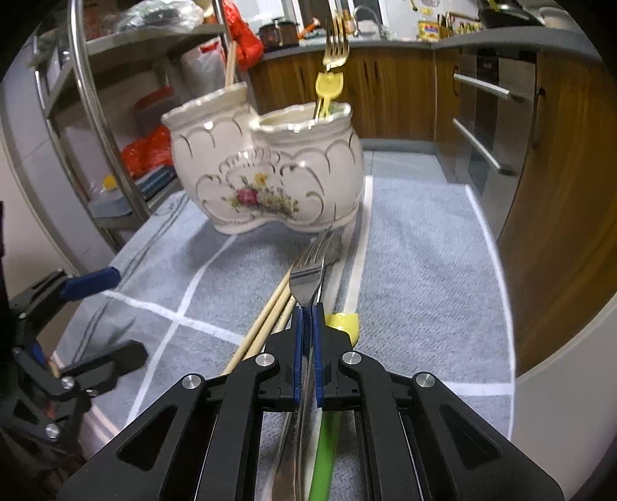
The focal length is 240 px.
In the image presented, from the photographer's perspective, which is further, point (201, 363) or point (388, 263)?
point (388, 263)

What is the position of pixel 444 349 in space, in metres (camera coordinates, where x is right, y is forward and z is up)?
(0.080, 0.117, -0.056)

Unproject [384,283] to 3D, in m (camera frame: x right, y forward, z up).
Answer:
(0.053, 0.159, -0.020)

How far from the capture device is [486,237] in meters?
0.169

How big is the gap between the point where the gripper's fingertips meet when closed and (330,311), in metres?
0.026

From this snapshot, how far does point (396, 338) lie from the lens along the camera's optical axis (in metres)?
0.130

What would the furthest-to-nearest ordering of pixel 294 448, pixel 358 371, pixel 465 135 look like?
pixel 465 135 > pixel 294 448 > pixel 358 371

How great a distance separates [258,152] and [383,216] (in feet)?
0.401

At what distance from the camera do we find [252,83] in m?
1.286

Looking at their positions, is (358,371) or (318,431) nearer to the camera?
(358,371)

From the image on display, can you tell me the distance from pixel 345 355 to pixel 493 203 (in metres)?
0.764

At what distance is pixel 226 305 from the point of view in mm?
169

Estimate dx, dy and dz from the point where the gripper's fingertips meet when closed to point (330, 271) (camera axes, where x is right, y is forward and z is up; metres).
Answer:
(0.015, 0.047, 0.024)

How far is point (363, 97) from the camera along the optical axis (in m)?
1.221

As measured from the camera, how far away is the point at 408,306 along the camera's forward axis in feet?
0.471

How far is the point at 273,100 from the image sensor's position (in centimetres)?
136.4

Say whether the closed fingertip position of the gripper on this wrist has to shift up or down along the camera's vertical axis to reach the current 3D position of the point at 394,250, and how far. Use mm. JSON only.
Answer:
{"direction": "up", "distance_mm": 40}

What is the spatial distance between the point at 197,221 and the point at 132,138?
738 mm

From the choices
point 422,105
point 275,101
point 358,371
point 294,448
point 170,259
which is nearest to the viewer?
point 358,371

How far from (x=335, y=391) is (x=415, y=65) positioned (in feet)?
5.226

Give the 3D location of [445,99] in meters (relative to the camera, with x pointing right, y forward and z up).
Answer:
(0.726, 0.903, 0.825)

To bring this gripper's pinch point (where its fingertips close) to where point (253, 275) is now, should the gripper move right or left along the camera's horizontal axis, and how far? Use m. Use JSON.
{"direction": "left", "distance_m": 0.046}

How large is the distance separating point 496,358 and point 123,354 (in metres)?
0.206

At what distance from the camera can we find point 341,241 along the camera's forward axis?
0.193 meters

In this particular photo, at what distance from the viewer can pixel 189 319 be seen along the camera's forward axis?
16.4 cm

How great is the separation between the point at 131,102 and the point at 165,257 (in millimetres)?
836

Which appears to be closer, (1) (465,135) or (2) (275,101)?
(1) (465,135)
